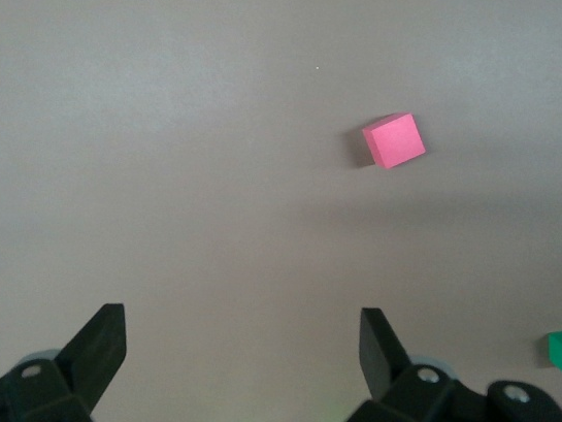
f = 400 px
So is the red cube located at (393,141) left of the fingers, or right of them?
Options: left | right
right
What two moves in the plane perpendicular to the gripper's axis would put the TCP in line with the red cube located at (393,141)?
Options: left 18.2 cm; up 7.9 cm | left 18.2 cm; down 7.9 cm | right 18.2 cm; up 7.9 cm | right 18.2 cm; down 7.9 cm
right 18.2 cm; up 7.9 cm
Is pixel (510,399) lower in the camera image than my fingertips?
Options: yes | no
yes
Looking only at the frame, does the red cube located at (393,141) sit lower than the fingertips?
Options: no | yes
no
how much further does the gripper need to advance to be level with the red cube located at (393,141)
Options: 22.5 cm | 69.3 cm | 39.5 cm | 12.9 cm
39.5 cm
